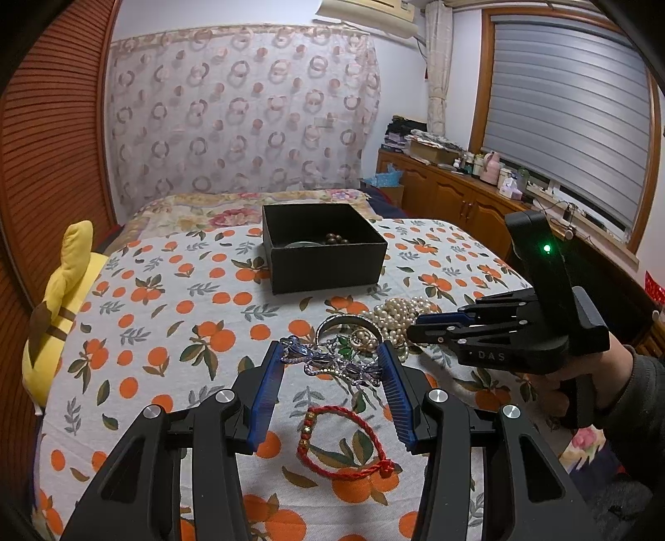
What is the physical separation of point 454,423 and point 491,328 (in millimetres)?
138

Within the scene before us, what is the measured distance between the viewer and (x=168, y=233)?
89.8 centimetres

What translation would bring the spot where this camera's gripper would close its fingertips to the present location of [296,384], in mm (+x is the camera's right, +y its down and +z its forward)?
(-28, 45, 59)

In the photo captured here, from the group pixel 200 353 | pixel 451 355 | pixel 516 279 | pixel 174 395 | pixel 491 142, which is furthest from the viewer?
pixel 491 142

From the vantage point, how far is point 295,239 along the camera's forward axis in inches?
14.51

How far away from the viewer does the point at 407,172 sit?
6.248ft

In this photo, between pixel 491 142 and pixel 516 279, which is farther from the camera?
pixel 491 142

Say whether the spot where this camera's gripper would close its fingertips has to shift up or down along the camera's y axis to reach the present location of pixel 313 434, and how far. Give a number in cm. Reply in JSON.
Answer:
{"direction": "down", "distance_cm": 7.1}

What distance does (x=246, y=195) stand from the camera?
4.412 feet

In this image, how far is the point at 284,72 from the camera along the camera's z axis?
1.49 m

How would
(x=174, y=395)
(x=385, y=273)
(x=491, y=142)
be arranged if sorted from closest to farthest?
(x=174, y=395), (x=385, y=273), (x=491, y=142)

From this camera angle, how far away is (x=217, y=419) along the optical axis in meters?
0.06

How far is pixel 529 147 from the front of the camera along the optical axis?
48.54 inches

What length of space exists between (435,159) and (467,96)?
768 millimetres

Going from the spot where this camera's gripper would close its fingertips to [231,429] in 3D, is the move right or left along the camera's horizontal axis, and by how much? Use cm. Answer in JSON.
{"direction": "left", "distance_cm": 3.0}

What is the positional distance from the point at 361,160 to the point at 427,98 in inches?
37.71

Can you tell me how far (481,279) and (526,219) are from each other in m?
0.26

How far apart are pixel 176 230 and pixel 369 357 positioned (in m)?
1.05

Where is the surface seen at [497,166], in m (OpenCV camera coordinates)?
(1.156, -0.814, 1.377)

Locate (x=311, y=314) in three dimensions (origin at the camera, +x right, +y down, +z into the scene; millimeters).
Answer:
(-21, 31, 257)

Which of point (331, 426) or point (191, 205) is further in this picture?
point (191, 205)

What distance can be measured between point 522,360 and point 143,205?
2419 mm

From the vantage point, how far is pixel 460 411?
2.61 inches

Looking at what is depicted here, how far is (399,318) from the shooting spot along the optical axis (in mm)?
250

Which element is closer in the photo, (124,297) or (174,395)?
(174,395)

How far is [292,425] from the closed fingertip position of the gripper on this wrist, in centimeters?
7.9

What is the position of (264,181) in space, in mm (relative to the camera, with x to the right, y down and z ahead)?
(-579, -871, 2015)
